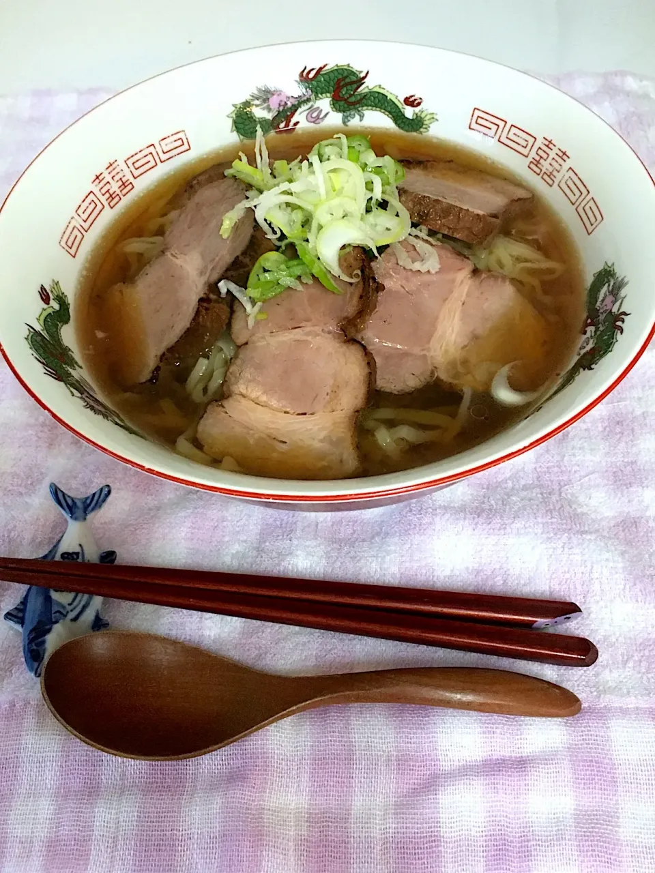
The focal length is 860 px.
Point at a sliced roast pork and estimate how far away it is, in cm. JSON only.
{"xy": [181, 274], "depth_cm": 34.3}
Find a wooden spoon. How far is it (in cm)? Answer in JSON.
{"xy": [237, 696], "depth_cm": 27.6}
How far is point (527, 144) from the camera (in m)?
0.358
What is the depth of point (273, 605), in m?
0.281
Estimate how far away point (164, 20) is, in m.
0.492
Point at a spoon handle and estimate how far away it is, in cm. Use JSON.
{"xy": [449, 691], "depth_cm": 27.0}
